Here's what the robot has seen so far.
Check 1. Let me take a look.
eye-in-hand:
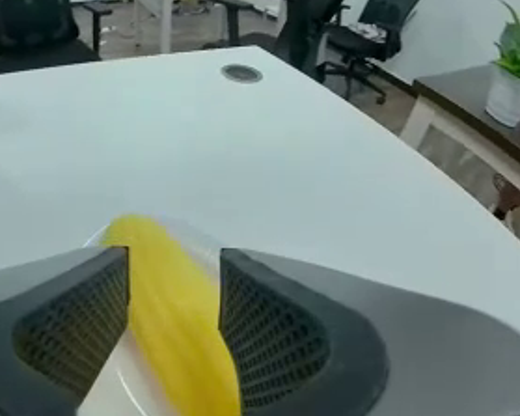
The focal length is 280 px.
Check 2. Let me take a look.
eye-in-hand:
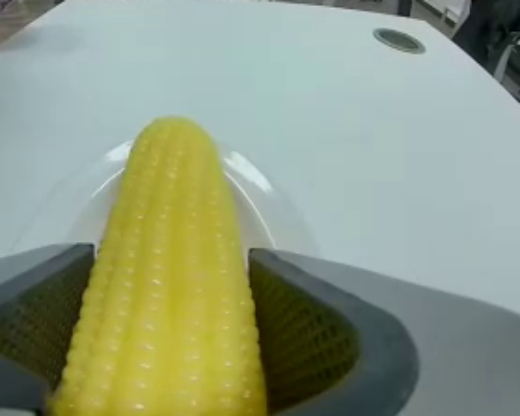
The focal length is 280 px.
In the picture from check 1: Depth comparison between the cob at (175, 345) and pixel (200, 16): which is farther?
I'd go with pixel (200, 16).
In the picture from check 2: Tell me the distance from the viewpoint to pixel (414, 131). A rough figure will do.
Its depth is about 0.2 m.
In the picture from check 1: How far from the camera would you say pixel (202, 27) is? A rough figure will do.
It's about 2.8 m away.
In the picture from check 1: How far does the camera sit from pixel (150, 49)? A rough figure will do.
Estimated at 2.2 m.
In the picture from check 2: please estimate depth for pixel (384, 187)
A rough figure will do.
Somewhere near 0.2 m.
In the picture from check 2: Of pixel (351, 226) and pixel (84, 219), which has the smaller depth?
Pixel (84, 219) sits closer.
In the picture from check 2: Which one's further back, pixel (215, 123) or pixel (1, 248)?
Pixel (215, 123) sits farther back.
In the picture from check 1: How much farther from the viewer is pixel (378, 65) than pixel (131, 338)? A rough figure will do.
I'd say 2.4 m.
